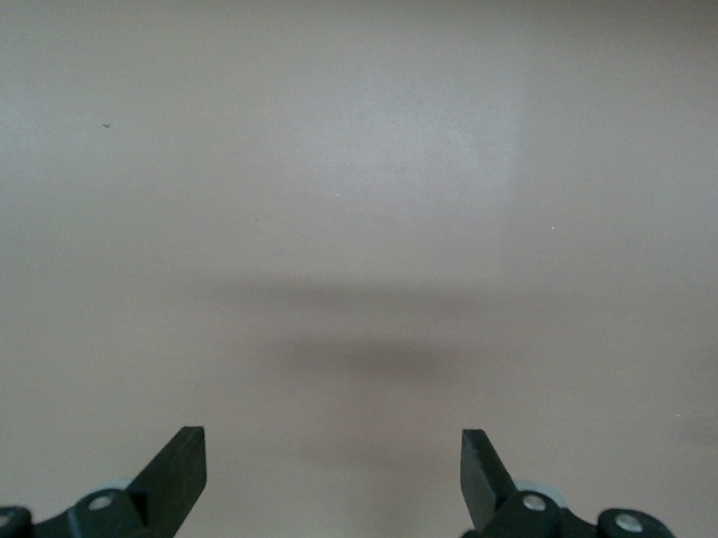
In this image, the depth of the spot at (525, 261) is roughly 21.9 inches.
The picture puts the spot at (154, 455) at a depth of 24.7 inches.
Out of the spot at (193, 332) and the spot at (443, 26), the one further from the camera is the spot at (193, 332).
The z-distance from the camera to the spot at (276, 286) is 22.7 inches.
